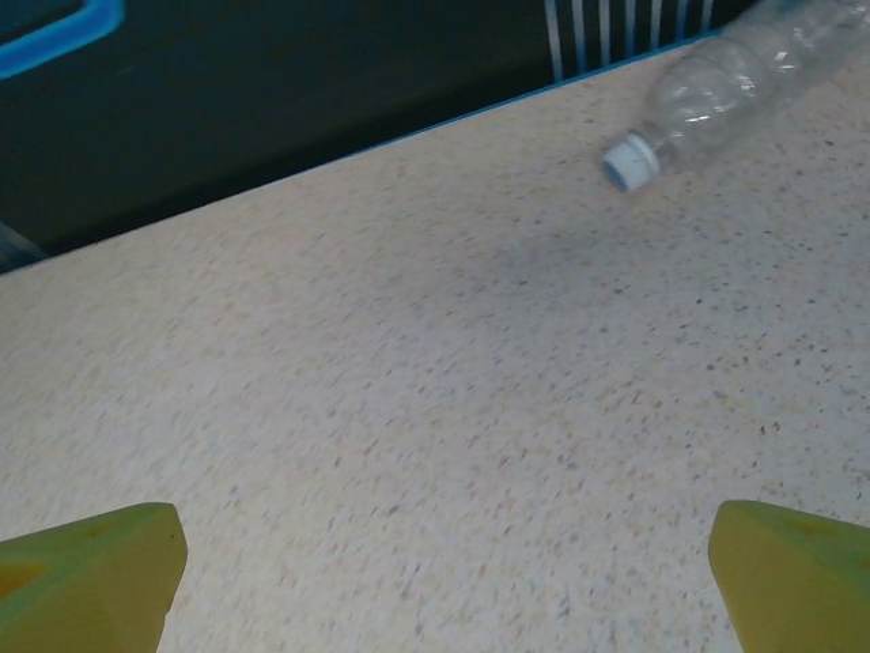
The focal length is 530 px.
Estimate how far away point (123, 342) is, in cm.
41.7
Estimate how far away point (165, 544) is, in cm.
8.8
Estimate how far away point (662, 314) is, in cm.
30.1
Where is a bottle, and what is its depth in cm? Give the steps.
Position in the image: (783, 46)
Endpoints: (703, 40), (759, 119)
Size in the image = √((759 - 703)² + (119 - 40)²) = 97 px
Actual size ≈ 5.6 cm
Distance = focal length × actual size / size in the image = 530 × 5.6 / 97 = 30.6 cm
